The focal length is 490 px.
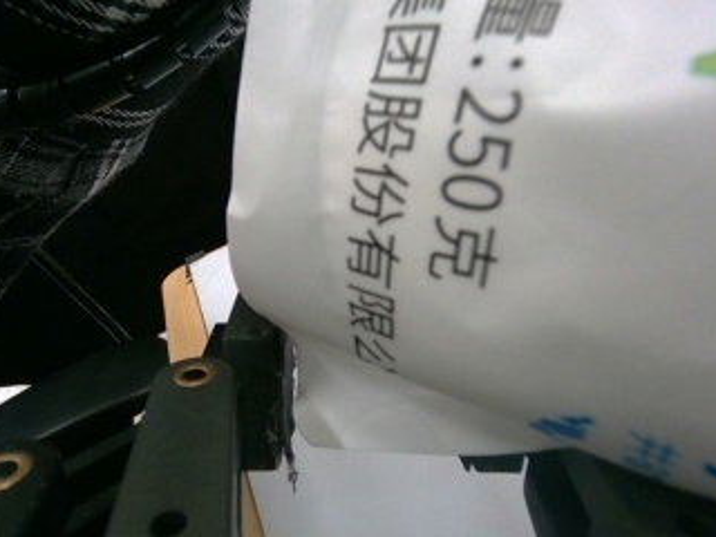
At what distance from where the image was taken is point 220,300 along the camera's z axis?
1.206 ft

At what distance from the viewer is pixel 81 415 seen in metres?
0.351

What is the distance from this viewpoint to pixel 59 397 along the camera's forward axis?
14.65 inches

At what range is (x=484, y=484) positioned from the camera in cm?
19.4

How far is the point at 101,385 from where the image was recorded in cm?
37.5

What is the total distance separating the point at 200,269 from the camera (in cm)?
41.9

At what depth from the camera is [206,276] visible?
0.404 metres

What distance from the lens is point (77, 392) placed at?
373 millimetres

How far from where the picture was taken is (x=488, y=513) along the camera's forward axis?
18.4 cm
